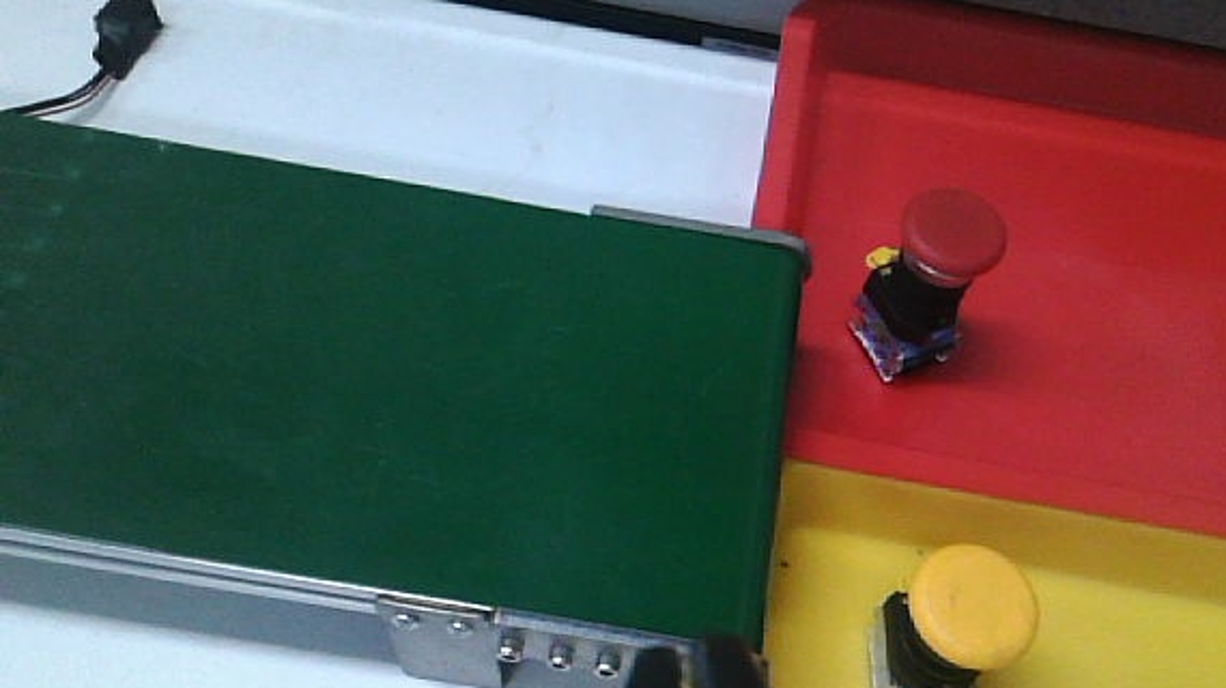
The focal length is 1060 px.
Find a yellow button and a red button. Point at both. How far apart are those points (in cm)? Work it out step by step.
Yellow button: pixel (973, 603), depth ≈ 31.1 cm
Red button: pixel (953, 226), depth ≈ 37.3 cm
Gap across the image ≈ 12.3 cm
Depth gap = 37.3 - 31.1 = 6.2 cm
Distance = sqrt(gap across the image^2 + depth gap^2) = sqrt(12.3^2 + 6.2^2) = 13.8 cm
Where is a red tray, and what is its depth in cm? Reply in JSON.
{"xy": [1164, 364], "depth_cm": 44.5}
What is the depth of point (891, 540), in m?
0.396
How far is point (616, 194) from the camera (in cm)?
46.8
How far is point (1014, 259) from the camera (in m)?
0.469
